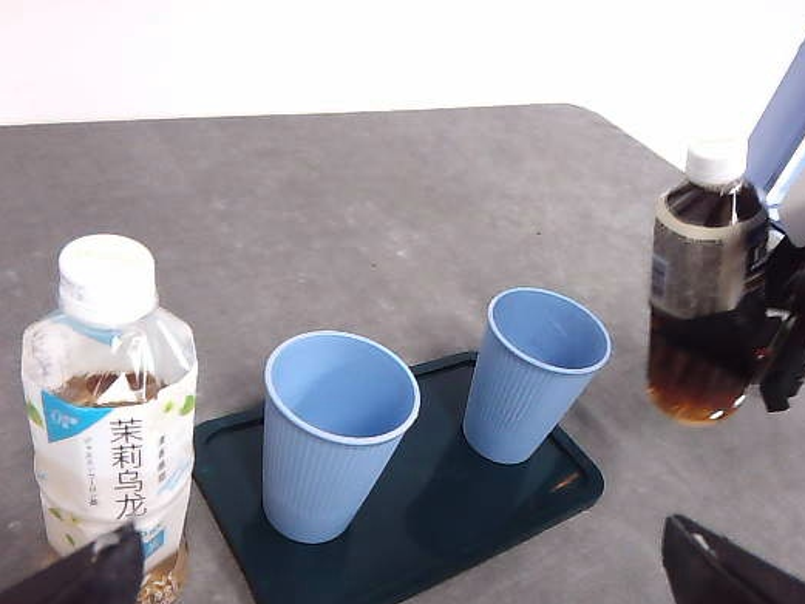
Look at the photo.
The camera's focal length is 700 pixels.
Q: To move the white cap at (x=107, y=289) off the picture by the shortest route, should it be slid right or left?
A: left
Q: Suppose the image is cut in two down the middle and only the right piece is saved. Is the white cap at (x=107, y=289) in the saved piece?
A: no
